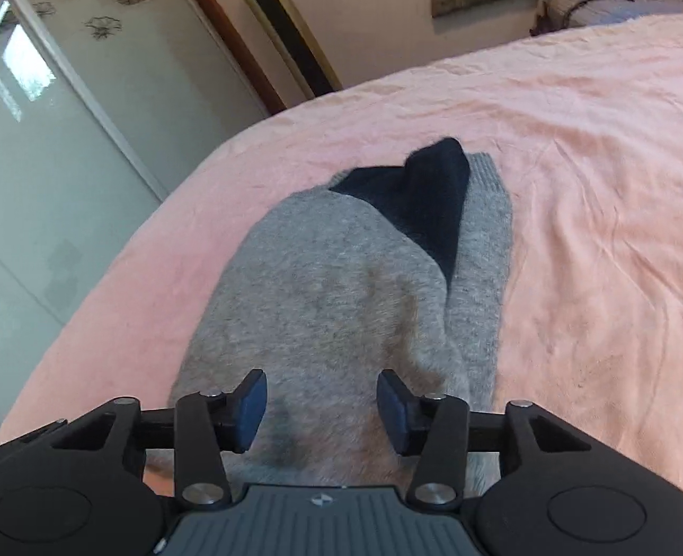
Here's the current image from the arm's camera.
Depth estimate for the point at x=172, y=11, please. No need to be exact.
44 inches
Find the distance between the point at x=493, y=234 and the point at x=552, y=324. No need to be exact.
3 inches
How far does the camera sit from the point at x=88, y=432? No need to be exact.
3 inches
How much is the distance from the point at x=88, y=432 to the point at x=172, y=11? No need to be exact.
62 inches
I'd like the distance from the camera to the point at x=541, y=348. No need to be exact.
7 inches
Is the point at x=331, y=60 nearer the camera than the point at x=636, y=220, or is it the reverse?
the point at x=636, y=220
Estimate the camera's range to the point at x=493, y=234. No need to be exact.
9 inches
